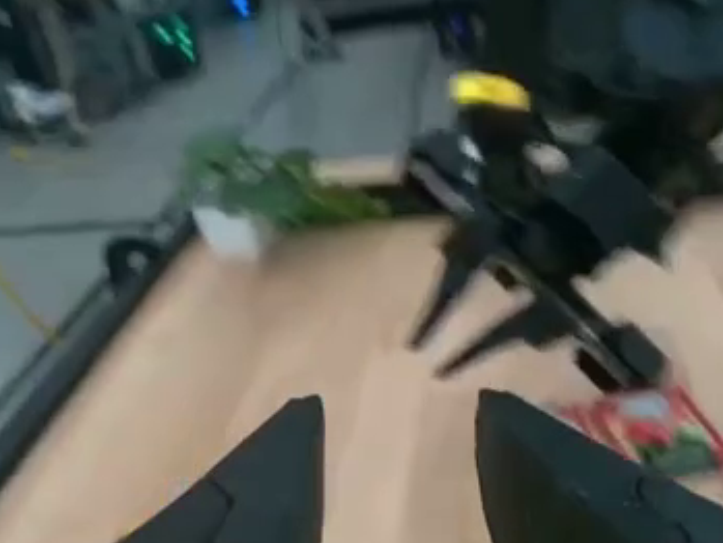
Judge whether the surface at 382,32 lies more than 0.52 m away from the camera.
yes
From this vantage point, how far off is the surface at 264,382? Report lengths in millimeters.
543 mm
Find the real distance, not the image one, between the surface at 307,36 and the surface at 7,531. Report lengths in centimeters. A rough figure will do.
104 cm
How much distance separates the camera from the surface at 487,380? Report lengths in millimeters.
507 mm
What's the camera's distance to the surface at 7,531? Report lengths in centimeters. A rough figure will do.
44 cm
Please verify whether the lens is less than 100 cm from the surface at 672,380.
yes
